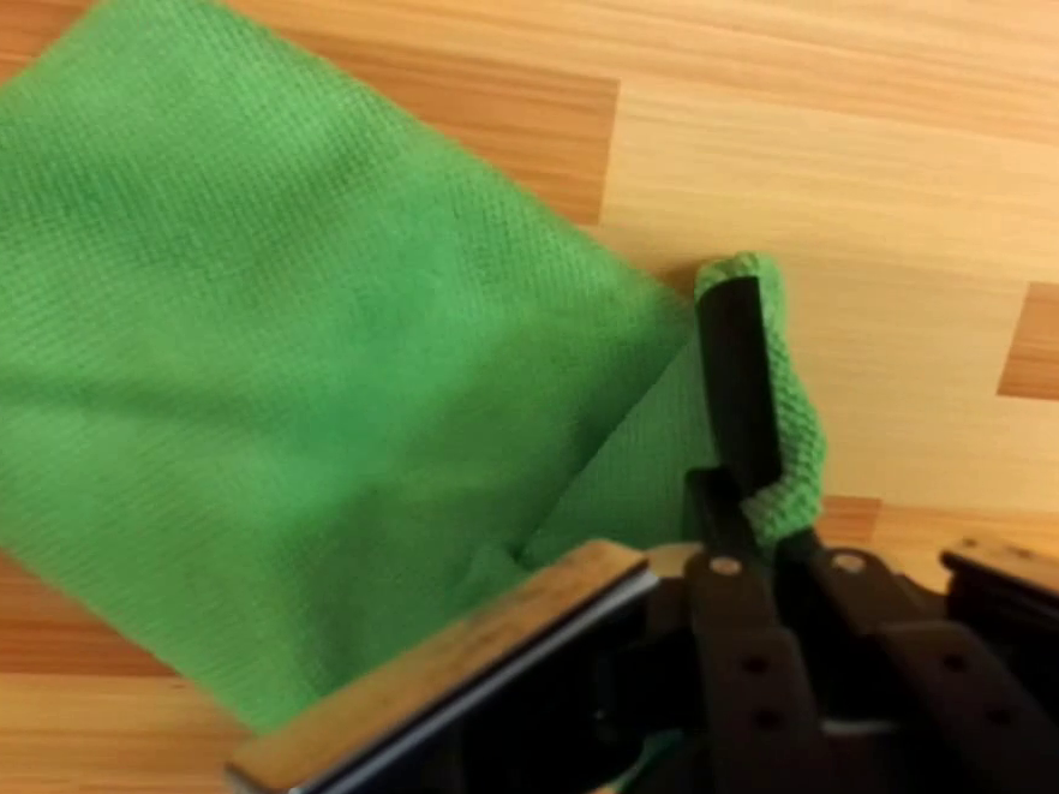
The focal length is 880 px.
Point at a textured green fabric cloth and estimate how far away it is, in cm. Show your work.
Position in the image: (250, 324)
Opposite edges: (77, 598), (407, 115)
Span in pixels = sqrt((407 - 77)^2 + (598 - 115)^2) = 585 px
Physical span: about 13.1 cm
Depth = focal length * physical span / span in pixels = 880 * 13.1 / 585 = 19.7 cm
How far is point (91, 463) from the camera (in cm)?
19.0
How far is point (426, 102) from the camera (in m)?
0.19
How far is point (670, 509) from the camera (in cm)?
19.1
